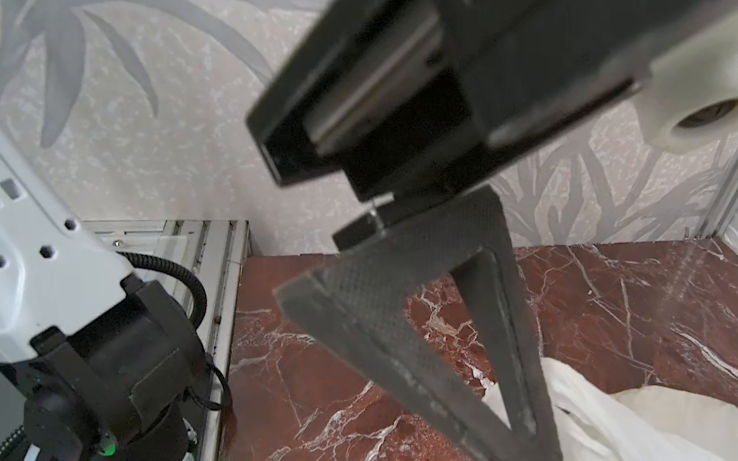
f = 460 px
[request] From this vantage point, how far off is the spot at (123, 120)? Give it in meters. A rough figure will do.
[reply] 0.58 meters from the camera.
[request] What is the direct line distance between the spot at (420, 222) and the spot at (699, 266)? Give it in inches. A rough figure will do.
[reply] About 26 inches.
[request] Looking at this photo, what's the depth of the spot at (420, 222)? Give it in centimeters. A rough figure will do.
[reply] Close to 11 centimeters.
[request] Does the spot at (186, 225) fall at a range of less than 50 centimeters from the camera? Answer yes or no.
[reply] no
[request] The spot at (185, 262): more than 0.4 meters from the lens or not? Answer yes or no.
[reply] yes
